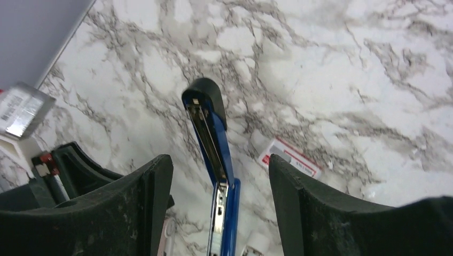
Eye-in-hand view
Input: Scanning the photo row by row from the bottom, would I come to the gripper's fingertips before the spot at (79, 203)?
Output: No.
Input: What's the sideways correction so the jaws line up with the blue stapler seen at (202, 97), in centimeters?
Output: 1.5cm to the left.
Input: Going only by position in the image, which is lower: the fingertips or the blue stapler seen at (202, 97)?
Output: The fingertips.
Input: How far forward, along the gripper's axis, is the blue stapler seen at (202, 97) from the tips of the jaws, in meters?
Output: 0.056m.
